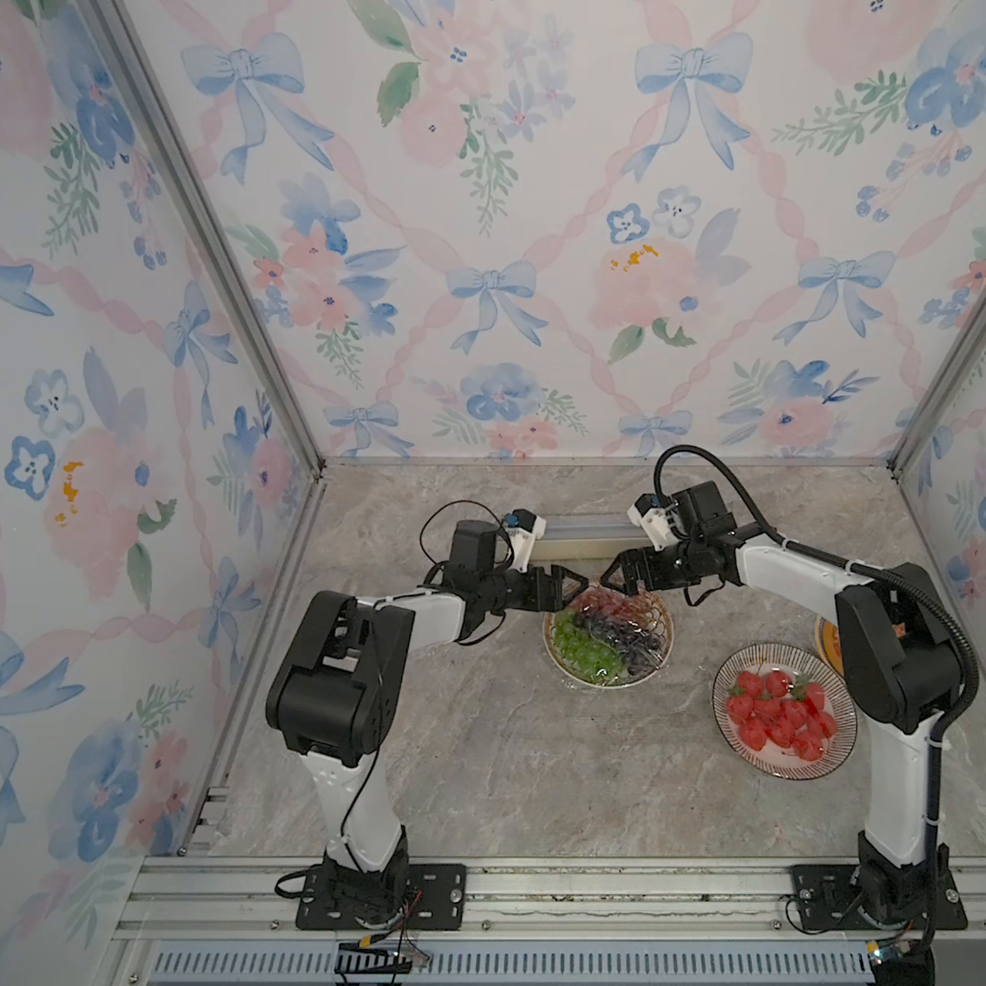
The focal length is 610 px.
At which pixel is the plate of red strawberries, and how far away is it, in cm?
(785, 711), 87.1 cm
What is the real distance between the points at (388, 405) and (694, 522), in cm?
65.4
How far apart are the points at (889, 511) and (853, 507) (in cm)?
6.6
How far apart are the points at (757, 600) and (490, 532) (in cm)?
49.3
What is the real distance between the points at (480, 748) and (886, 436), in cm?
98.4
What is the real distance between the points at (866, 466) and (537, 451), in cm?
66.7
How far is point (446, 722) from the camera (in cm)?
90.3
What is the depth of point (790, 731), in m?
0.854
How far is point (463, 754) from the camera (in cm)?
87.3
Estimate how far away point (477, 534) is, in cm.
79.3
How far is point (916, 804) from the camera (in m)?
0.607
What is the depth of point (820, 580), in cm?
62.0
